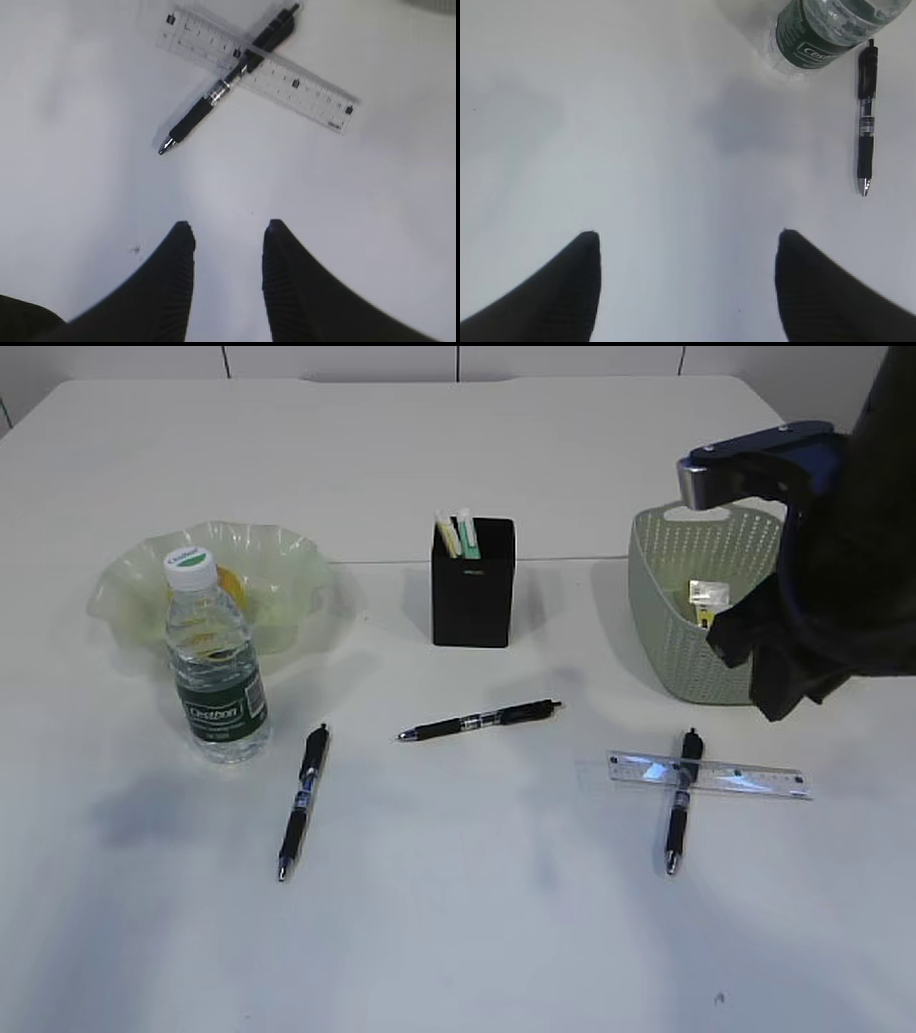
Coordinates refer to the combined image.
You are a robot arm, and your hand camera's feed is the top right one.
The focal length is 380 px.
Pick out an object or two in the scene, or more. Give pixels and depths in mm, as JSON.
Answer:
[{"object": "bottle", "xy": [836, 24], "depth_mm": 255}]

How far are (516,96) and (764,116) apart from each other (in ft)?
0.71

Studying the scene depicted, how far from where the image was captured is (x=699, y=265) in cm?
33.1

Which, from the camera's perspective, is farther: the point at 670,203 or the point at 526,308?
the point at 670,203

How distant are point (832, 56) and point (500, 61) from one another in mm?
271

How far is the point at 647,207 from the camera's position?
32.8cm

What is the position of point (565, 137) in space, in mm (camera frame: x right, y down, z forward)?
(-104, -29, 321)

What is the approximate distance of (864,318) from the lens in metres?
0.07

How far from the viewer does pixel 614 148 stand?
1.070 feet

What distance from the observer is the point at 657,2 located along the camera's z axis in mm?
338

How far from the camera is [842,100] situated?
35.7 centimetres

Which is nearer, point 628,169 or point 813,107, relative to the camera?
point 628,169

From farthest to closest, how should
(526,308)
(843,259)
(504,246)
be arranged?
(843,259) > (504,246) > (526,308)

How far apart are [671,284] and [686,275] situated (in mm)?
15

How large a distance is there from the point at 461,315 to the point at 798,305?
0.30 metres

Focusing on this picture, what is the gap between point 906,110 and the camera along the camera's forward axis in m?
0.36

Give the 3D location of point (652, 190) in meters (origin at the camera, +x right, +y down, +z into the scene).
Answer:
(-0.031, 0.017, 0.329)

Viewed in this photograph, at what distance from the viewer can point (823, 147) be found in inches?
13.86
